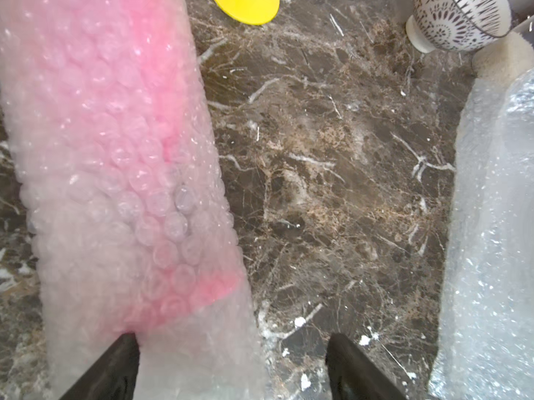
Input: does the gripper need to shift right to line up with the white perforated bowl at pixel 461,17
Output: yes
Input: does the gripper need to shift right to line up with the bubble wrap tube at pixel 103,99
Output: no
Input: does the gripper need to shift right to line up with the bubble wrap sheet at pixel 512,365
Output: yes
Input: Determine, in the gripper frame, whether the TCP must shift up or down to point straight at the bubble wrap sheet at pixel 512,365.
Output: down
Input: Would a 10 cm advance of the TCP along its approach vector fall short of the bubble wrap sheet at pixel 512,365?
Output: no
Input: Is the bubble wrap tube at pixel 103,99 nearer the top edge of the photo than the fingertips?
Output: yes
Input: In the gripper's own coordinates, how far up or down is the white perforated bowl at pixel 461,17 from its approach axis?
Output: up by 133 mm
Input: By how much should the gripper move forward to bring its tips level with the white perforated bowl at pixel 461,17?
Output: 232 mm
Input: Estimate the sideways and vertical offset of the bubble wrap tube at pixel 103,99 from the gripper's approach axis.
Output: left by 60 mm, up by 78 mm
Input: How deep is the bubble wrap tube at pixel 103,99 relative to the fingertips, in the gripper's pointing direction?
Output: 63 mm
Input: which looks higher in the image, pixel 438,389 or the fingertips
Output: the fingertips
